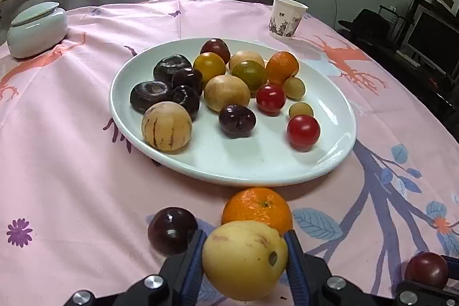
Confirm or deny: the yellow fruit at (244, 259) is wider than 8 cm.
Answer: nope
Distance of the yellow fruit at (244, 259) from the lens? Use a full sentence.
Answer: Along the camera's viewing axis, the yellow fruit at (244, 259) is 9.1 cm out.
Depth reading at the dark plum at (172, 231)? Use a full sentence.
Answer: The depth of the dark plum at (172, 231) is 14.2 cm.
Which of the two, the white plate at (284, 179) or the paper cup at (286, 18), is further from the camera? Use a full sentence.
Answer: Depth comparison of the white plate at (284, 179) and the paper cup at (286, 18): the farther is the paper cup.
